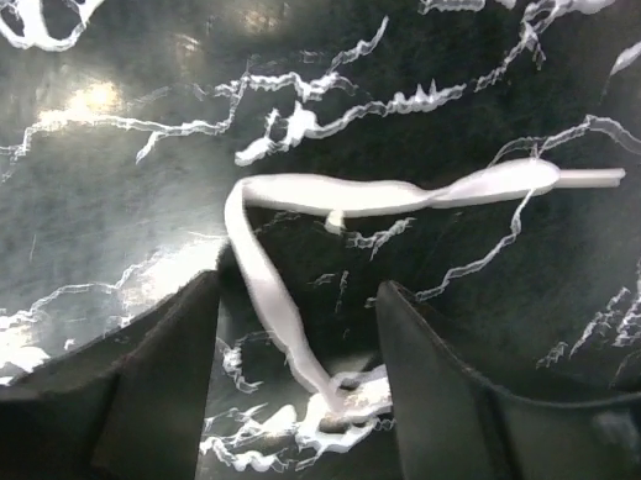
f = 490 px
Q1. Who's farther from the camera here, point (584, 122) or point (513, 389)?
A1. Of point (584, 122) and point (513, 389), the camera is farther from point (584, 122).

Q2. Looking at this photo, is point (166, 362) or point (185, 28) farther from where the picture was taken?
A2. Seen from the camera, of point (166, 362) and point (185, 28) the further one is point (185, 28).

Q3. Compute the depth of point (490, 47) in camera coordinates. (in cm) Roughly is fine.
A3. From where the picture was taken, point (490, 47) is about 14 cm away.

Q4. What's the z-distance of point (358, 125) from the camera (cm)? Roughly is fine.
A4. From the lens, point (358, 125) is about 14 cm away.

Q5. So how far away from us is point (472, 285) in this picture (cm)? Roughly is fine.
A5. The camera sees point (472, 285) at a depth of 15 cm.

